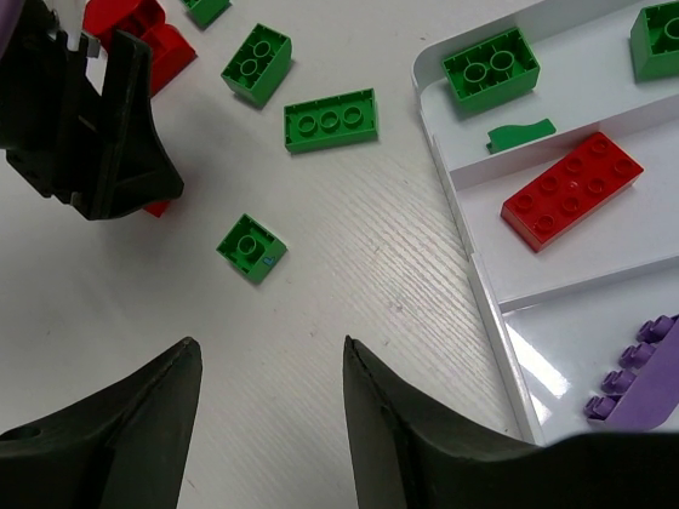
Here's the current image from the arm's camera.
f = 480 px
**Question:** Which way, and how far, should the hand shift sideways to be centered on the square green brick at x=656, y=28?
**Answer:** Estimate: 21 cm right.

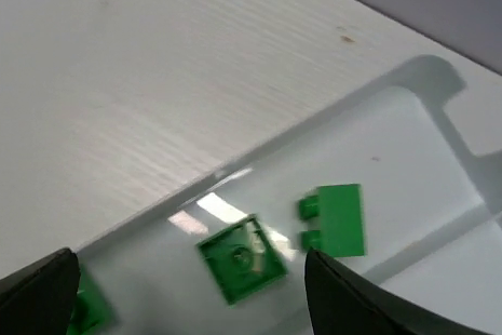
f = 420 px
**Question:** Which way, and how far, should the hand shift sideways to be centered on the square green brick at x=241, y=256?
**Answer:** Estimate: 2 cm right.

